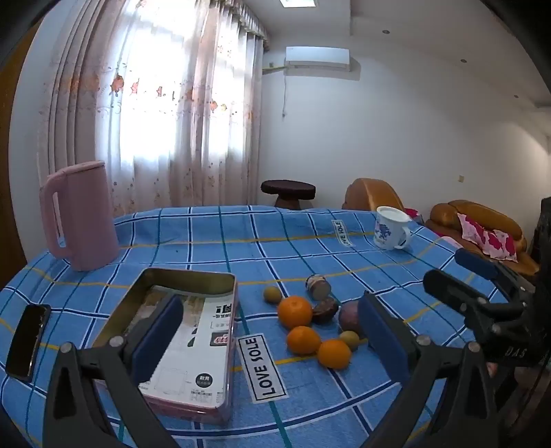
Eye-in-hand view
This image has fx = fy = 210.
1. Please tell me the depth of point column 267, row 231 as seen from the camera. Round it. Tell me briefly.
Its depth is about 0.5 m.
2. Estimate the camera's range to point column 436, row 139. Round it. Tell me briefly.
Its depth is about 1.9 m.
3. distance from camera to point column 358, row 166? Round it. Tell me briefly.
Depth: 2.3 m.
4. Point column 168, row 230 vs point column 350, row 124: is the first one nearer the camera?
yes
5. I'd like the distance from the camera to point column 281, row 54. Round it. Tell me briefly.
Looks like 2.0 m.
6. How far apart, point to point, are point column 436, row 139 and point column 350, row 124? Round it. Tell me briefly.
Around 1.2 m.
